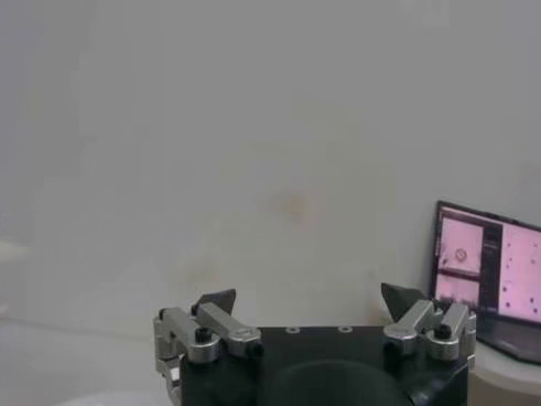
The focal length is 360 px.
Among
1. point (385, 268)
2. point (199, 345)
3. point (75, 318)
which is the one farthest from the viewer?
point (385, 268)

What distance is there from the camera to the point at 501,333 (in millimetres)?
634

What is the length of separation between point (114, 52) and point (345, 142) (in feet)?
1.653

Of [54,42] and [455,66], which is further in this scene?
[455,66]

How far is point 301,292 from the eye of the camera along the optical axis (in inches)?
30.14

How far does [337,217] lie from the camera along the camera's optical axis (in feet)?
2.581

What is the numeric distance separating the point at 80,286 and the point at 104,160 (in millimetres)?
244

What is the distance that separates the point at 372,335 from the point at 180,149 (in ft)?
2.133

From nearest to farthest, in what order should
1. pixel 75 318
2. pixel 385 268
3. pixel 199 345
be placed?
1. pixel 199 345
2. pixel 75 318
3. pixel 385 268

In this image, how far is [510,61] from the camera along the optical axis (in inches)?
34.48

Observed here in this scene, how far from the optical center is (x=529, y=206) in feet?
2.835

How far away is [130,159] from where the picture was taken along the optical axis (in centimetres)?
73.1

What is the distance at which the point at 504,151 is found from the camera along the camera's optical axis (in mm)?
861

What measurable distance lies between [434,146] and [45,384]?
0.853m

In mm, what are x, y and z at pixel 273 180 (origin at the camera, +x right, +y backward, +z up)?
(8, -769, 47)

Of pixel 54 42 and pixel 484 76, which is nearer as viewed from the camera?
pixel 54 42

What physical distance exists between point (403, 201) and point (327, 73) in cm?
33.3

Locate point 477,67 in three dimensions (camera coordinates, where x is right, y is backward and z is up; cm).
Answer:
(50.8, -85.9, 33.1)

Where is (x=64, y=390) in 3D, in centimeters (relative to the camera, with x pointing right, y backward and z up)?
(-27.4, -49.4, -25.0)

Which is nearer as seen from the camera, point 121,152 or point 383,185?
point 121,152

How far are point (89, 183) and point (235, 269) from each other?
328mm

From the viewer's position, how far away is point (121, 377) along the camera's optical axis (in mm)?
553

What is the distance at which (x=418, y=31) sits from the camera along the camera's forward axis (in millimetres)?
836
